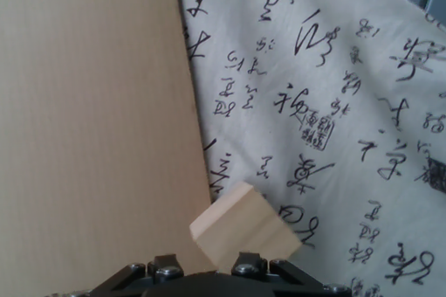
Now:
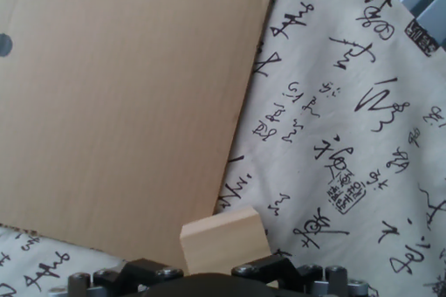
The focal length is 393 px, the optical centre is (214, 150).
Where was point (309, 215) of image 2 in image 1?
[294, 164]
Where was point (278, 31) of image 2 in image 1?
[196, 10]
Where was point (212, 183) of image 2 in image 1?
[198, 175]
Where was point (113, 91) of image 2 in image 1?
[67, 133]
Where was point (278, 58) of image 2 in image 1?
[207, 35]
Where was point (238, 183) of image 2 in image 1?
[221, 164]
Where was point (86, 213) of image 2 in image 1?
[97, 255]
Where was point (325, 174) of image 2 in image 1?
[293, 122]
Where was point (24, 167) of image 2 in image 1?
[16, 241]
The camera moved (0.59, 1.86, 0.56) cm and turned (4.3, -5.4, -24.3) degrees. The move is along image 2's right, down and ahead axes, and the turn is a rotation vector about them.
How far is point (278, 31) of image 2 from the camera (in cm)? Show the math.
Match in image 1: (196, 10)
Lens distortion: small
With the camera's turn undone = (196, 10) rotated by (-4.3, 5.4, 24.3) degrees = (284, 53)
Shift in y = 53 - 31 = 22 px
Pixels from centre = 53 - 150 = -97 px
Depth = (focal length × move down - pixels from centre × move ahead) / shift = (393 × 1.86 - (-97) × 0.56) / 22 = (730.98 - (-54.32)) / 22 = 785.3 / 22 = 35.7 cm
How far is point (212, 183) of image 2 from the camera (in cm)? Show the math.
Match in image 1: (198, 175)
Lens distortion: small
With the camera's turn undone = (198, 175) rotated by (-4.3, 5.4, 24.3) degrees = (219, 203)
Shift in y = 203 - 183 = 20 px
Pixels from centre = 203 - 150 = 53 px
Depth = (focal length × move down - pixels from centre × move ahead) / shift = (393 × 1.86 - 53 × 0.56) / 20 = (730.98 - 29.68) / 20 = 701.3 / 20 = 35.1 cm
